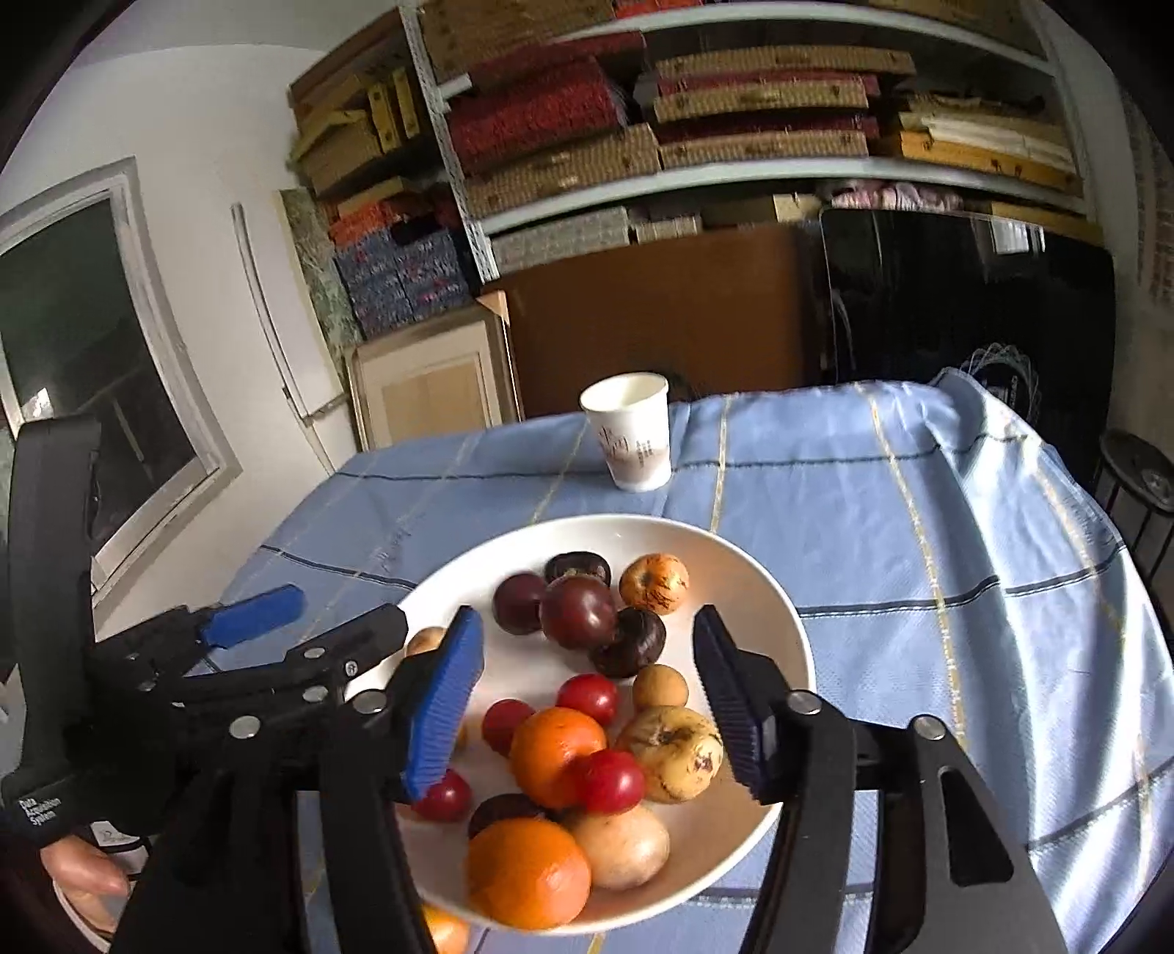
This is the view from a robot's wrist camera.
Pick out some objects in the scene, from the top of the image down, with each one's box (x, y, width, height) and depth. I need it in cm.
1. wooden picture frame: [348, 292, 174, 159]; 127.1 cm
2. white paper cup: [580, 372, 91, 120]; 34.4 cm
3. white bowl: [399, 515, 416, 419]; 14.2 cm
4. brown chestnut: [544, 551, 68, 35]; 28.8 cm
5. brown chestnut: [589, 607, 77, 73]; 22.5 cm
6. small brown longan: [632, 664, 57, 47]; 19.8 cm
7. red cherry tomato: [556, 674, 62, 53]; 20.1 cm
8. red cherry tomato: [481, 699, 54, 58]; 19.9 cm
9. orange fruit: [509, 707, 98, 102]; 16.3 cm
10. red cherry tomato: [572, 749, 73, 65]; 14.2 cm
11. red cherry tomato: [412, 768, 60, 55]; 17.0 cm

